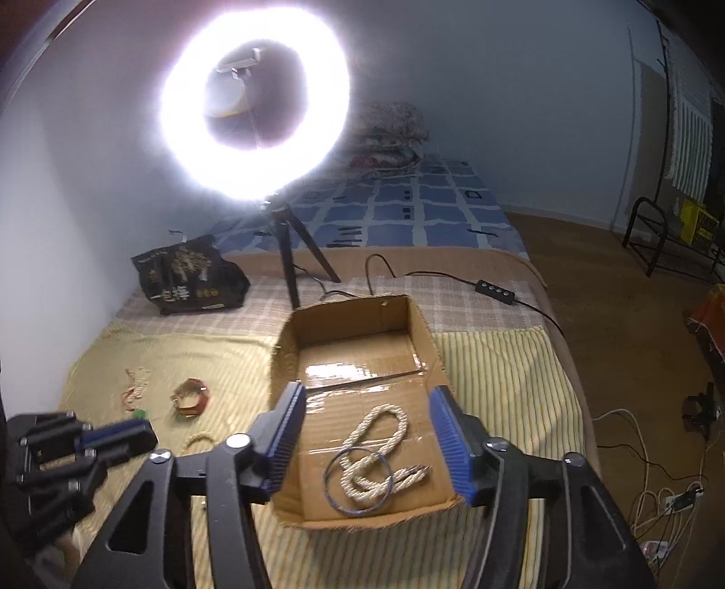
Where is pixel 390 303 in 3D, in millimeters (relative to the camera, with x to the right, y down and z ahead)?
(34, -15, 368)

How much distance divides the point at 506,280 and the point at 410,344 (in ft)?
0.811

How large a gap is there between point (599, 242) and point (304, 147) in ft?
5.856

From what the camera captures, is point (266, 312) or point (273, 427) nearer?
point (273, 427)

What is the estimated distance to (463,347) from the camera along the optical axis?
36.2 centimetres

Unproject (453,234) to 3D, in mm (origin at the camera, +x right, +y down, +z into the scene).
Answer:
(216, -195, 640)

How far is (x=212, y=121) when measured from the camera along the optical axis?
0.282 m

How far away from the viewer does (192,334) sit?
0.433m

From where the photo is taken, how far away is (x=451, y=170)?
1127mm

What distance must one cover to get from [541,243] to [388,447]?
1406 millimetres

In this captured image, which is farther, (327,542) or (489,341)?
(489,341)

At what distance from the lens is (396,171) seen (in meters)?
1.025

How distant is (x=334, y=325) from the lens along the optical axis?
37.9cm

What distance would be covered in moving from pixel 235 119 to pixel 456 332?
1.437 ft

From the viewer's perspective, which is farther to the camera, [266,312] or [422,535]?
[266,312]

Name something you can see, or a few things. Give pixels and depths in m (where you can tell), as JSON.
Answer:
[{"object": "cardboard box", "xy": [422, 335], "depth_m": 0.334}, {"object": "black bag", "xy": [190, 277], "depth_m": 0.449}, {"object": "pearl rope necklace", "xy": [381, 458]}, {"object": "thin blue-grey bangle", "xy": [358, 480]}]

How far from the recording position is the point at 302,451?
0.278m

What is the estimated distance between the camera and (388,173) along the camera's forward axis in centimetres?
103.3
